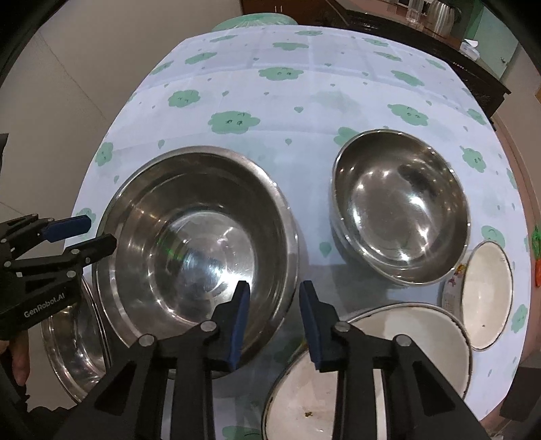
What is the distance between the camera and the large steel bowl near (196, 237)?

181 mm.

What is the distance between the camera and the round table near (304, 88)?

237 mm.

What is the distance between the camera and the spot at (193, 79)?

272 mm.

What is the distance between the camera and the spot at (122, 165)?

233 mm.

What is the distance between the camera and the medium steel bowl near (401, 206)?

153 mm.

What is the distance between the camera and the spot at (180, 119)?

242 mm.

